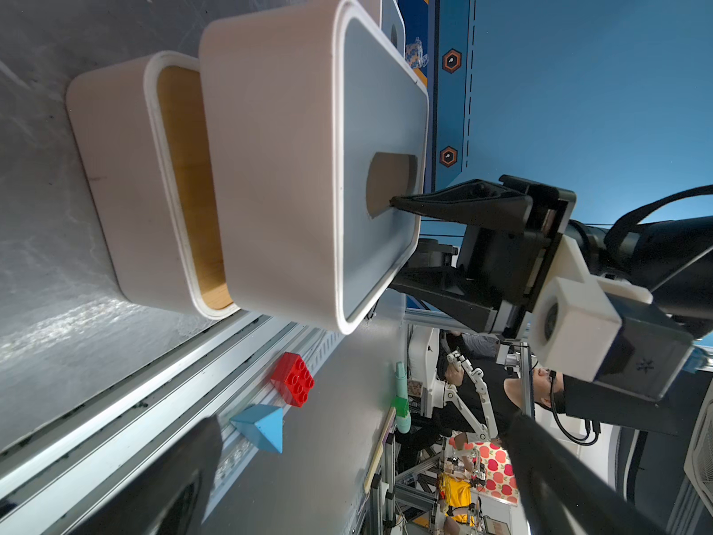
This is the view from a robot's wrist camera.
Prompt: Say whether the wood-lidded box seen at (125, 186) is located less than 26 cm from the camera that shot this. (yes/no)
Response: Yes

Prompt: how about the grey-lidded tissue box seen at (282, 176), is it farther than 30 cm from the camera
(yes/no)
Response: No

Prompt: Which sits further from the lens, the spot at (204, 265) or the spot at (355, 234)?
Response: I'd go with the spot at (204, 265).

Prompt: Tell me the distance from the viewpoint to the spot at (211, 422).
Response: The camera is 8.9 cm from the spot at (211, 422).

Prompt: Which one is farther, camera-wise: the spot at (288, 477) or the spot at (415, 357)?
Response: I think the spot at (415, 357).

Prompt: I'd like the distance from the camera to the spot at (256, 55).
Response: The depth is 10.6 cm.

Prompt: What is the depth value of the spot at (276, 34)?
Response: It's about 10.2 cm away.

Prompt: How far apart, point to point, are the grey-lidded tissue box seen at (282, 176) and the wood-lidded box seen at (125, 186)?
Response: That's roughly 8.8 cm.

